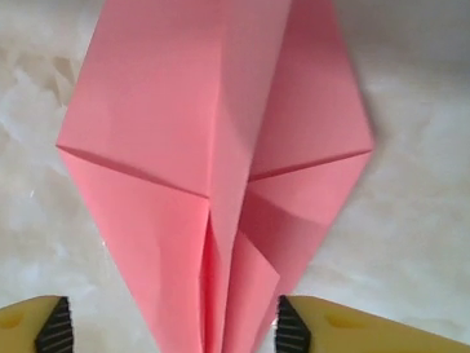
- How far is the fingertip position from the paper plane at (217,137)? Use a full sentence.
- The paper plane at (217,137) is located 93 mm from the end effector's fingertips.
